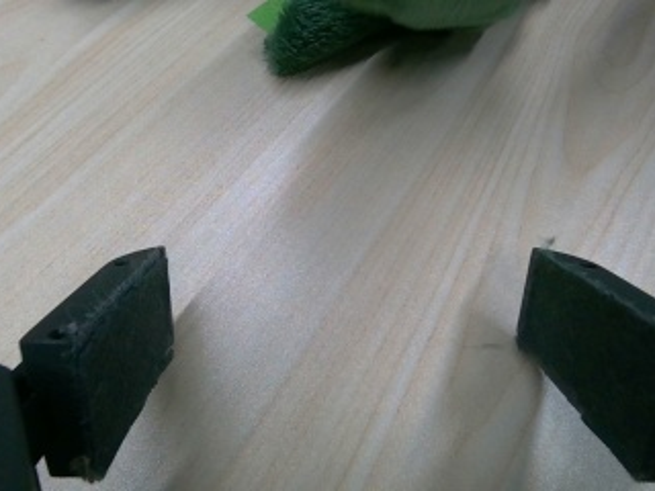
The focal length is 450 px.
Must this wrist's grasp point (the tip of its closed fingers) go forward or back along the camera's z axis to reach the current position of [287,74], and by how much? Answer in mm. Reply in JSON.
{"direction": "forward", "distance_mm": 29}

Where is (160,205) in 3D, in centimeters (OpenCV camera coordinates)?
(-4.5, -1.1, 11.8)

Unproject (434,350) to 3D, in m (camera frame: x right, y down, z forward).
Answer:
(0.025, 0.024, 0.103)

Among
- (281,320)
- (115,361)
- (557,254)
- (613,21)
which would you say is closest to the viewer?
(115,361)

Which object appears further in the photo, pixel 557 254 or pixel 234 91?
pixel 234 91

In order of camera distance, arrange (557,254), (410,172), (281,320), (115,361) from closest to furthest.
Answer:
(115,361), (557,254), (281,320), (410,172)

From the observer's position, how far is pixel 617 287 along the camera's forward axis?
7.0 cm

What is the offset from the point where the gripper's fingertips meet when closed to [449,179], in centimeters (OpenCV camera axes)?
(3.0, -2.6, 1.3)

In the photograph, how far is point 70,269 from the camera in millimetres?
108

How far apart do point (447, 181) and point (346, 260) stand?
3.8cm

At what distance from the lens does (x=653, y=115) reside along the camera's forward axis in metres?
0.14

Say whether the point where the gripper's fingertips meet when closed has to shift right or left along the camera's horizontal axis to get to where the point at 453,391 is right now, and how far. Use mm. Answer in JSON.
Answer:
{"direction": "right", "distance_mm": 23}

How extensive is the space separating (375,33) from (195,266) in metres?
0.10

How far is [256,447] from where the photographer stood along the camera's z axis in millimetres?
92

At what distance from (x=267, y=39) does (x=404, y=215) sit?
0.08m

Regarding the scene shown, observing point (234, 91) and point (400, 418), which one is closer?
point (400, 418)

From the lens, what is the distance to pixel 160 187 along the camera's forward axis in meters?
0.12

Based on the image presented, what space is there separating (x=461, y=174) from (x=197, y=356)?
0.09 metres

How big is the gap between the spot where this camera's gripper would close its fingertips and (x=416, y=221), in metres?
0.02

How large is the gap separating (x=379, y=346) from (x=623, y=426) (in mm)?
49

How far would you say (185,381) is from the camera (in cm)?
9.7

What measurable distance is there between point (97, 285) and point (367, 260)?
65 millimetres

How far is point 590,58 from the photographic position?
152mm

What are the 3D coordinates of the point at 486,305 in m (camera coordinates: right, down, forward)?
(0.038, 0.015, 0.109)

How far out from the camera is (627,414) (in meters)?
0.06

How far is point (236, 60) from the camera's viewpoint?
0.15m

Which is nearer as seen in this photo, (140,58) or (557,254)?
(557,254)
